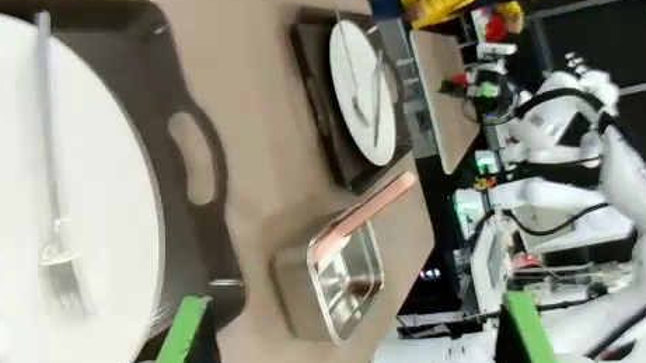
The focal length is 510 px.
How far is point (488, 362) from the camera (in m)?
0.96
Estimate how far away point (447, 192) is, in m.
2.03
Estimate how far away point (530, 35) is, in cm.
416.8
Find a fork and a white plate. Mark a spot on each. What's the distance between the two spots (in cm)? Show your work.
Fork: pixel (58, 259), depth ≈ 28.8 cm
White plate: pixel (353, 59), depth ≈ 87.7 cm
Offset across the image ≈ 31.3 cm
Depth offset = 87.7 − 28.8 = 58.9 cm
Straight-line distance = √(offset across the image² + depth offset²) = √(31.3² + 58.9²) = 66.7 cm
